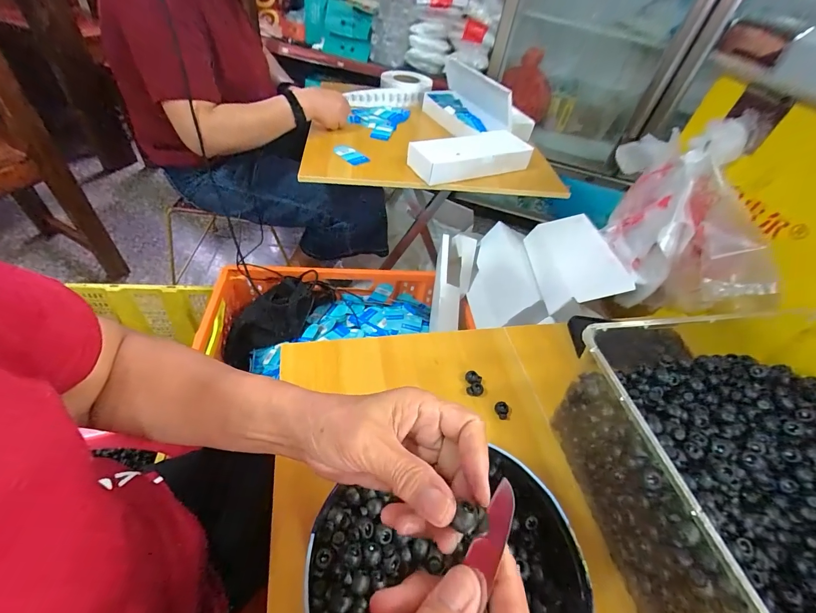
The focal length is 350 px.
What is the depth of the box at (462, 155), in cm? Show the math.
Edge pixels: (407, 165), (533, 147)
Physical size ≈ 29.6 cm
Size in pixels = sqrt((533 - 407)^2 + (165 - 147)^2) = 127 px
Distance from the camera = focal length * physical size / size in pixels = 350 * 29.6 / 127 = 81.6 cm
